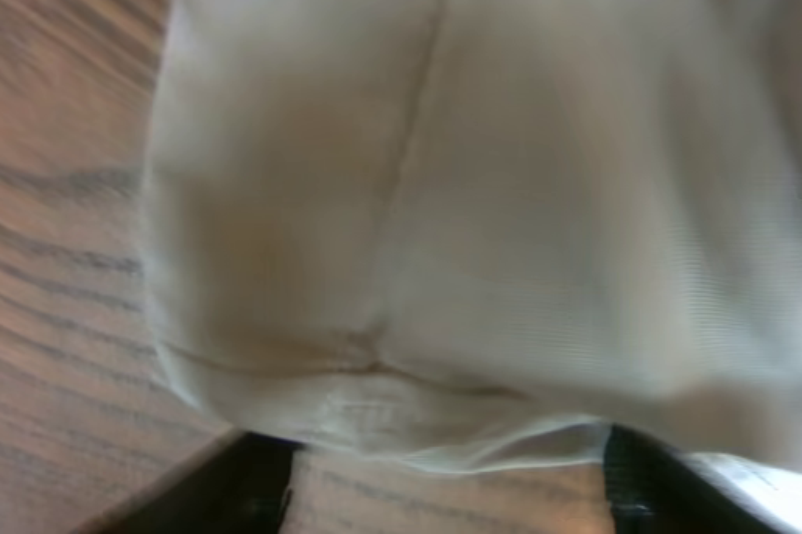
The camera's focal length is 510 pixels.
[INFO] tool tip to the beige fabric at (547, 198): 4.9 cm
